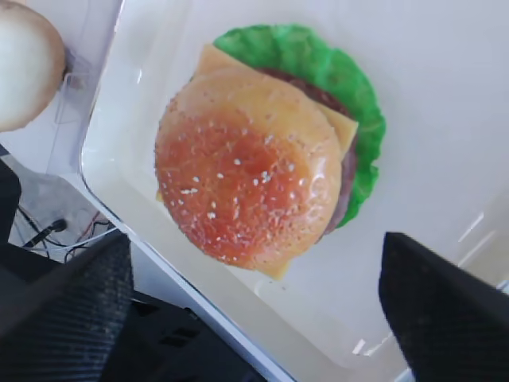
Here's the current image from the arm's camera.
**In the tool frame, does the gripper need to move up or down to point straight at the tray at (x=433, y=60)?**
It's up in the gripper's frame.

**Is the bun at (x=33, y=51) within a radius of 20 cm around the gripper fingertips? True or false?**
False

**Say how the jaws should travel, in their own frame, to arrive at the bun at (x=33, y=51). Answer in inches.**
Shift 6.0 in to the left, 2.0 in up and 7.1 in forward.

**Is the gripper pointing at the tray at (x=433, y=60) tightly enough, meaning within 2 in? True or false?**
False

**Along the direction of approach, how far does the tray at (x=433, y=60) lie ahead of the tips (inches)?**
Something like 3.4 in.

